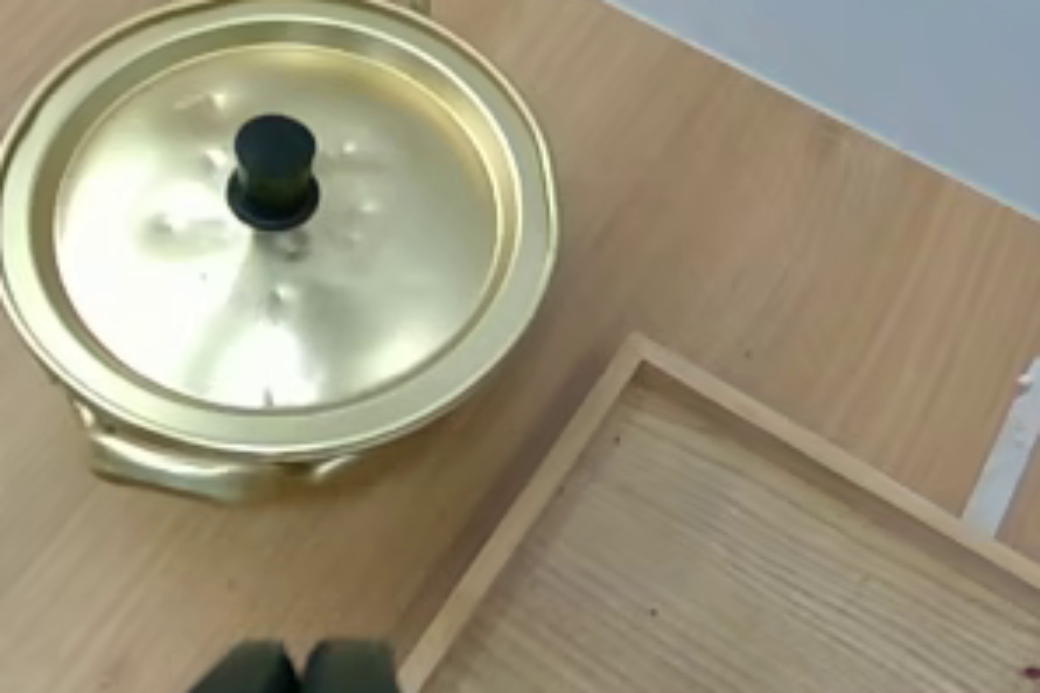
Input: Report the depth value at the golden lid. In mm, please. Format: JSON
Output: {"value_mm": 392}
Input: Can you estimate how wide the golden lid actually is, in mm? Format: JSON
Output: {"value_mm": 166}
